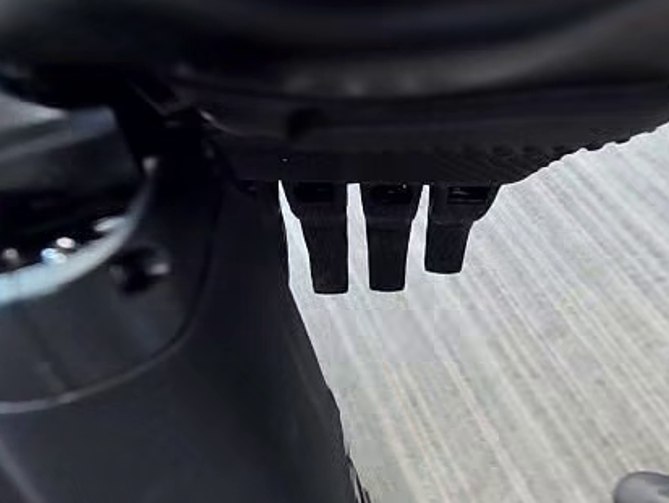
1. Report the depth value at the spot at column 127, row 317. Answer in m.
The spot at column 127, row 317 sits about 0.051 m away.
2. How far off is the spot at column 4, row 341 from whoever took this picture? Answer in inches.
I'd estimate 1.9 in.
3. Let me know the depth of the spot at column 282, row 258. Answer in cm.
Roughly 8.3 cm from the viewpoint.
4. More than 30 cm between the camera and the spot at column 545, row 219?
Yes.
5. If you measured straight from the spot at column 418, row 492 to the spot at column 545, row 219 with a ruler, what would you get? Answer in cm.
I get 37.2 cm.
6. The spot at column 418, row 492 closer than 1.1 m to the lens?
Yes.
